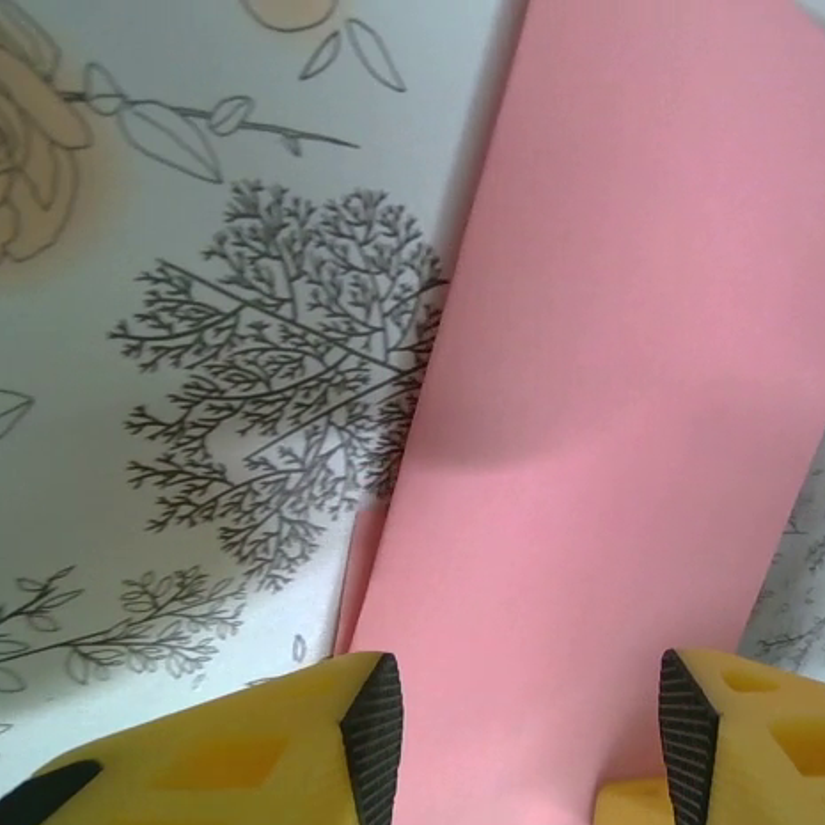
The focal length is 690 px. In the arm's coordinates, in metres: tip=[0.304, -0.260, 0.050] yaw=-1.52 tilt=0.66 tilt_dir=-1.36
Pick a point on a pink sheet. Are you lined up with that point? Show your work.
Pink sheet: pixel (653, 408)
Spot straight below the gripper: (411, 576)
Gap right in the picture ≈ 0.053 m
Gap up in the picture ≈ 0.020 m
Picture right, in the arm's axes = (cos(yaw), sin(yaw)) = (cos(-1.52), sin(-1.52)) = (0.051, -0.999)
Picture up, in the arm's axes = (-sin(yaw), cos(yaw)) = (0.999, 0.051)
Move = gap right · picture right + gap up · picture up = 0.053 · (0.051, -0.999) + 0.020 · (0.999, 0.051) = (0.023, -0.052) m
Target = tip + move = (0.304, -0.260) + (0.023, -0.052) = (0.327, -0.312) m
Length of the move = √(0.023² + (-0.052)²) = 0.057 m
Lined up (within 0.02 m)? 0.057 ≥ 0.02, so no
